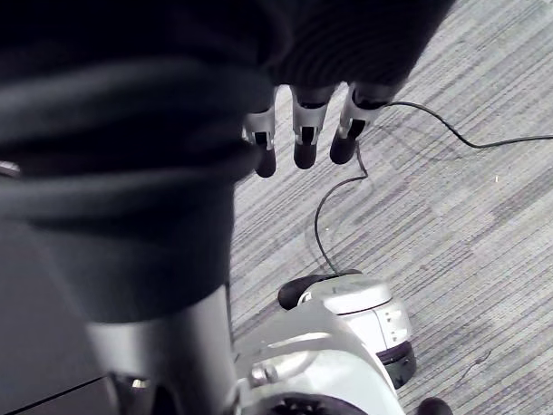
**Question:** Depth to the spot at pixel (400, 210), please. (Unit: centimeters)
**Answer:** 61.7 cm

**Question:** Depth to the spot at pixel (183, 217), please. (Unit: centimeters)
**Answer:** 6.5 cm

**Question:** Depth to the spot at pixel (482, 319), please. (Unit: centimeters)
**Answer:** 53.6 cm

**Question:** Depth to the spot at pixel (474, 76), please. (Unit: centimeters)
**Answer:** 62.7 cm

**Question:** Depth to the spot at pixel (461, 210), please. (Unit: centimeters)
**Answer:** 58.7 cm

**Question:** Depth to the spot at pixel (307, 377), please. (Unit: centimeters)
**Answer:** 14.3 cm

**Question:** Give me the depth of the spot at pixel (416, 118). (Unit: centimeters)
**Answer:** 64.5 cm

**Question:** How far from the spot at pixel (307, 377) is the spot at pixel (400, 210) in centimeters?
**Answer:** 54.6 cm

